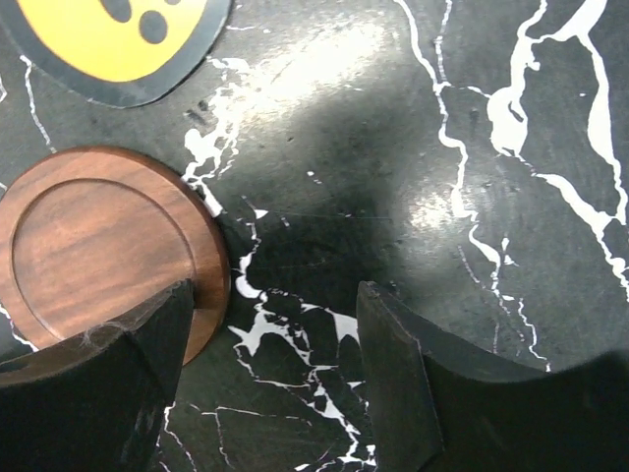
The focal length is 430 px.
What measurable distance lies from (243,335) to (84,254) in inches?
2.56

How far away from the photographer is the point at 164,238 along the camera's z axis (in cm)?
14.7

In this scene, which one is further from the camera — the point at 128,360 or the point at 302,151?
the point at 302,151

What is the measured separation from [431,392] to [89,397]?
0.059m

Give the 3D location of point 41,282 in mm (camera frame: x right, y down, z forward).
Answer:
(-100, 17, 151)

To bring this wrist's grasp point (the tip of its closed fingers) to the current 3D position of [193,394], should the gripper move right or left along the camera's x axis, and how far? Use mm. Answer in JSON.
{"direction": "left", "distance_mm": 34}

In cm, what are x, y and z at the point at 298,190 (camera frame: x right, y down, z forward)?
(-0.6, -1.6, 14.6)

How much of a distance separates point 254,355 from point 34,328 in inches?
3.29

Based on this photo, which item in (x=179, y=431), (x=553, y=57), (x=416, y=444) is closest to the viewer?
(x=416, y=444)

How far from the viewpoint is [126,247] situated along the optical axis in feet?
0.484

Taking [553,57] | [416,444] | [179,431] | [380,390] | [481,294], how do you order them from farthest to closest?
[179,431] > [481,294] > [553,57] > [380,390] > [416,444]

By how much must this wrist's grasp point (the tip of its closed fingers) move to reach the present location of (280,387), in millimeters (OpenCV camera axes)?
(1, 41, 18)

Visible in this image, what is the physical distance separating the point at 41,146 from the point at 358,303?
12.4 cm

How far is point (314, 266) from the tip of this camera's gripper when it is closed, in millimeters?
18

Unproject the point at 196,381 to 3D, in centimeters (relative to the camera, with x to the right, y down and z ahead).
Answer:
(-4.8, 5.8, 16.8)

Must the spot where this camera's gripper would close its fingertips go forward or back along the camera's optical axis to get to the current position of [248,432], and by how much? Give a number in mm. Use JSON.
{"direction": "forward", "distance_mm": 24}

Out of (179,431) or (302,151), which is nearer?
(302,151)

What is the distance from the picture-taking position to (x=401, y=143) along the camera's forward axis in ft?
0.460

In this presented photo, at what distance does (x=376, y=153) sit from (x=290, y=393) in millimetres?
98

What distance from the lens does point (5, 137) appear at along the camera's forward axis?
145 millimetres

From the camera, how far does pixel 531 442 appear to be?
50 mm

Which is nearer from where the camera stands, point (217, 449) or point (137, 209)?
point (137, 209)

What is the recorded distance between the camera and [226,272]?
151 millimetres

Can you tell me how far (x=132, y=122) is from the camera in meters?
0.142

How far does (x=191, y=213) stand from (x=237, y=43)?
0.057 m

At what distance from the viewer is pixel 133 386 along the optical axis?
9.1cm

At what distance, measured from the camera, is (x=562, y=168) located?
0.140 meters
